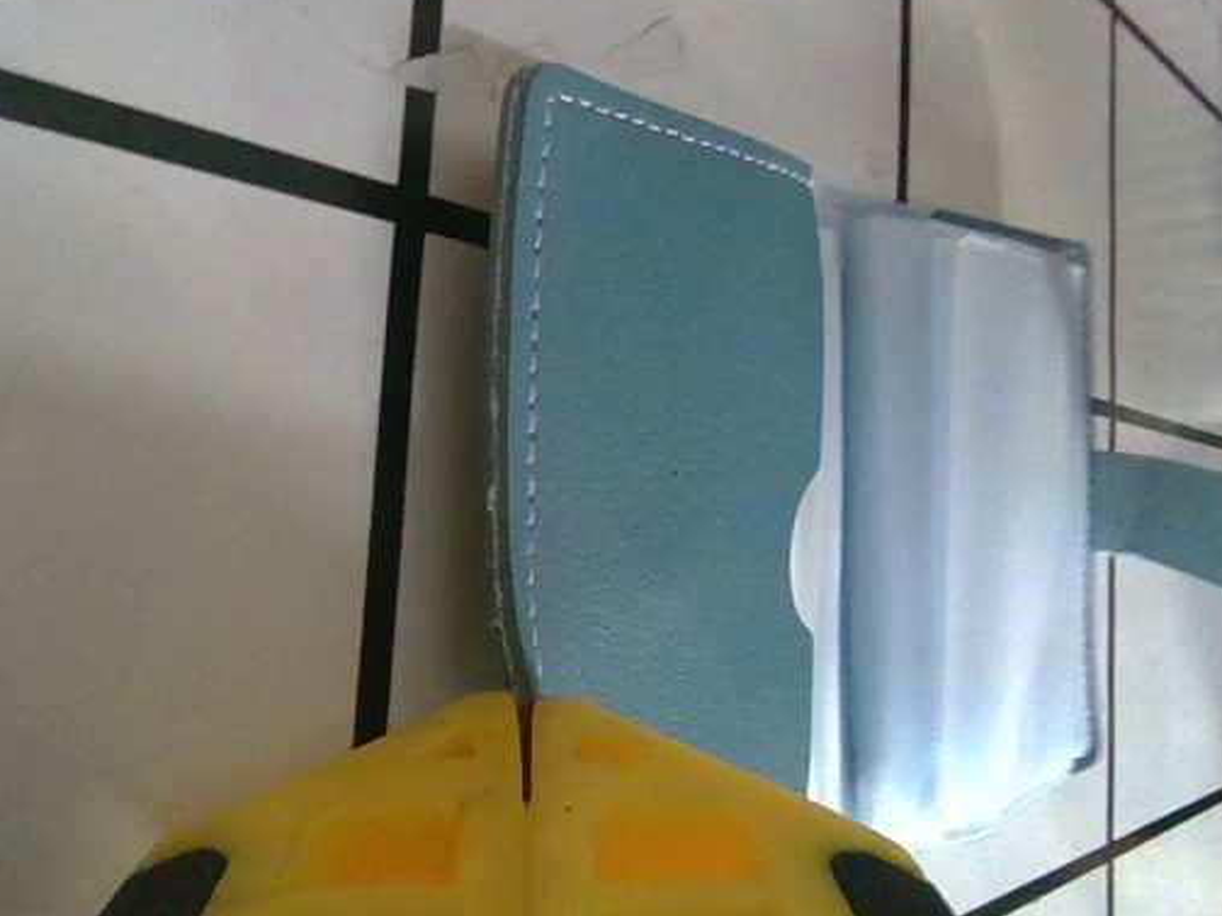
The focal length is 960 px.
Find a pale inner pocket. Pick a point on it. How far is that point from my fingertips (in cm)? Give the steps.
Where the fingertips would meet: pixel (512, 749), depth ≈ 9.4 cm
Pale inner pocket: pixel (965, 516), depth ≈ 15.2 cm
Forward = object depth − fingertip depth = 15.2 − 9.4 = 5.8 cm
Right of the fingertips ≈ 7.3 cm
Down from the fingertips ≈ -1.6 cm
Distance = √(forward² + right² + down²) = √(5.8² + 7.3² + (-1.6)²) = 9.5 cm
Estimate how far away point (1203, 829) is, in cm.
25.7
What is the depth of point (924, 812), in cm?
14.4
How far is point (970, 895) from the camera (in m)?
0.172
